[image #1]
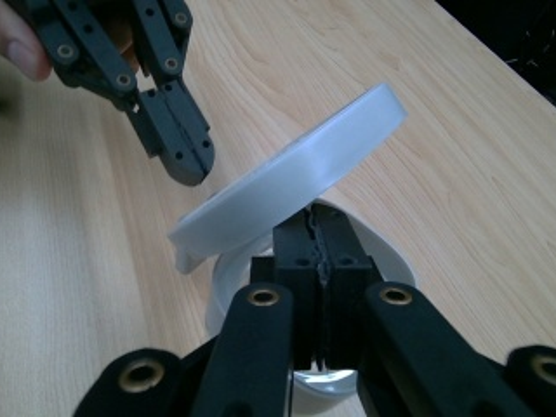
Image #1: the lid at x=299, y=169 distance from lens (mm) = 82
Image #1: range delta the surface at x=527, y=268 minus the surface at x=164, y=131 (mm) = 151
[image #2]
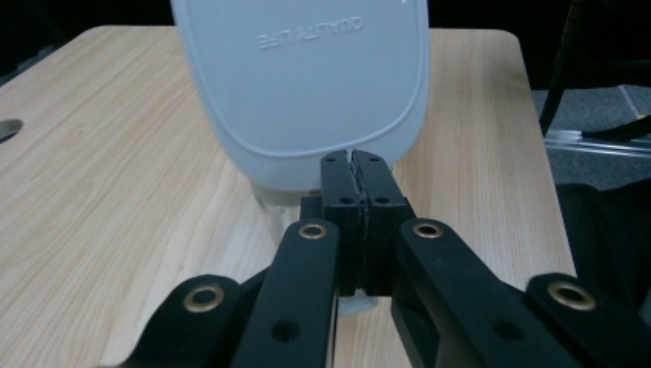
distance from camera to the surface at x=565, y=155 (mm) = 1045
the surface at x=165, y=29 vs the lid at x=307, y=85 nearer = lid at x=307, y=85
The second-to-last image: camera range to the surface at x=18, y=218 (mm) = 251
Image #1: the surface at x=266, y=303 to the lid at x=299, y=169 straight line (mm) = 30
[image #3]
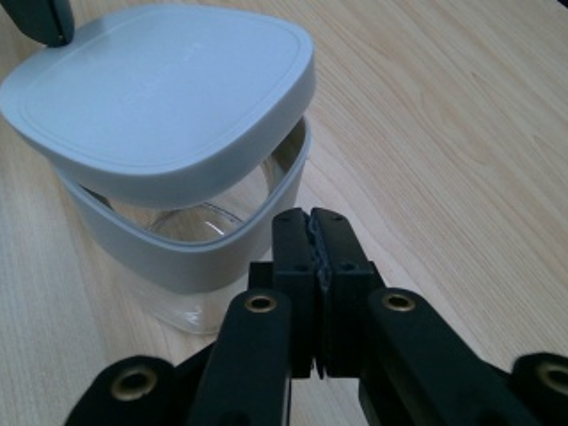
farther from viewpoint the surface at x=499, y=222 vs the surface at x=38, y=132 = surface at x=499, y=222
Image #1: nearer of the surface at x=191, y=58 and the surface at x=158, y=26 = surface at x=158, y=26
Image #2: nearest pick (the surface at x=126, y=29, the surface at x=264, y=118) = surface at x=264, y=118
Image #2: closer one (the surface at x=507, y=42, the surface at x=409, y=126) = surface at x=409, y=126
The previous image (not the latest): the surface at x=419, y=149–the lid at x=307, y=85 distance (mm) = 161
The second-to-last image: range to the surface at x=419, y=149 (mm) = 269
